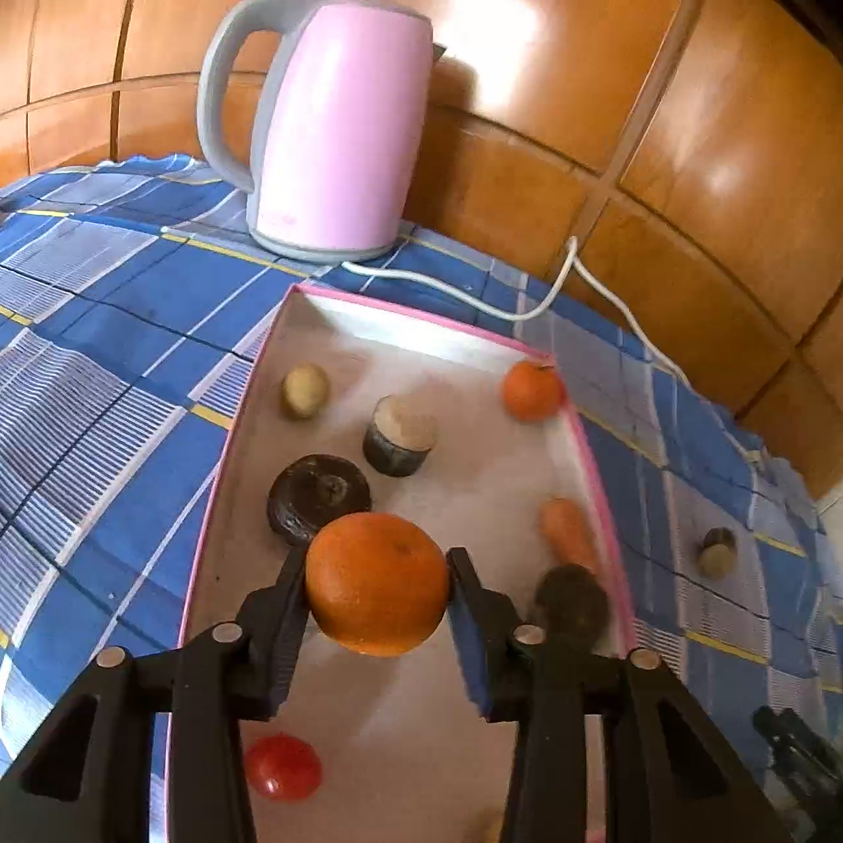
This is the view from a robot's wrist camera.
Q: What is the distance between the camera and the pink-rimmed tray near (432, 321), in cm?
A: approx. 24.4 cm
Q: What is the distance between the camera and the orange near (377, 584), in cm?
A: approx. 8.8 cm
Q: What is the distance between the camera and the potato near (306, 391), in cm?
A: approx. 18.8 cm
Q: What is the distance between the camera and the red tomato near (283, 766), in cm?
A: approx. 9.2 cm
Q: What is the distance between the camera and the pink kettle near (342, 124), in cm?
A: approx. 21.8 cm
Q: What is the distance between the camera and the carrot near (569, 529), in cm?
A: approx. 18.4 cm
